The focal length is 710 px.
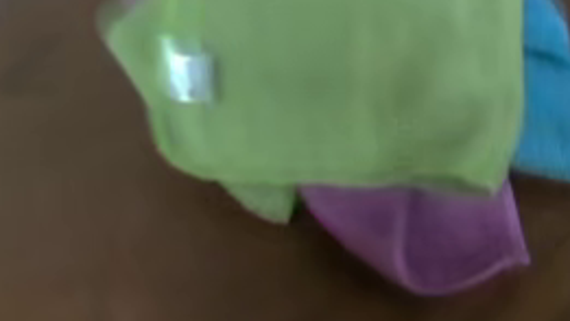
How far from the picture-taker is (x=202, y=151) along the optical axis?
32.4cm

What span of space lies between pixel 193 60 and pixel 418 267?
0.437 ft

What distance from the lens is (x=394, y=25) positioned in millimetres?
303

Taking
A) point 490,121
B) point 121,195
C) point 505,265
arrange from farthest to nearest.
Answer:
1. point 121,195
2. point 505,265
3. point 490,121

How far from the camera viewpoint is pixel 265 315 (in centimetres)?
31.2

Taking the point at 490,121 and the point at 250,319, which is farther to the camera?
the point at 250,319

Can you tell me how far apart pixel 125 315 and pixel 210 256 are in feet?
0.16

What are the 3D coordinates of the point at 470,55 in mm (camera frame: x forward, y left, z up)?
(300, -73, 41)

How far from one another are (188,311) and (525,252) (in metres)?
0.15

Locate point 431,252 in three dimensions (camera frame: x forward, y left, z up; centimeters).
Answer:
(31.1, -6.2, -4.0)

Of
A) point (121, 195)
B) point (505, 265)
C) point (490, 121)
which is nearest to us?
point (490, 121)

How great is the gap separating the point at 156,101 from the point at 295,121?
0.07m

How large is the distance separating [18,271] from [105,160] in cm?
7.5

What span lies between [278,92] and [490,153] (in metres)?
0.09

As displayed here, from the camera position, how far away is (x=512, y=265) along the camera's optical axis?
316 millimetres

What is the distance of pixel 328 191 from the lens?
1.047 ft

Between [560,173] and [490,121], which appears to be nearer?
[490,121]

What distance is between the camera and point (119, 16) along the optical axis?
1.200ft

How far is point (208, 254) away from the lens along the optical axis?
0.33 meters

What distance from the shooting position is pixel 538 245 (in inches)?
12.68

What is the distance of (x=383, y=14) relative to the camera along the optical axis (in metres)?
0.30

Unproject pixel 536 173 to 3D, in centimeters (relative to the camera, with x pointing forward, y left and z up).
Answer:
(32.4, -10.8, -0.7)

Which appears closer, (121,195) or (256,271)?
(256,271)
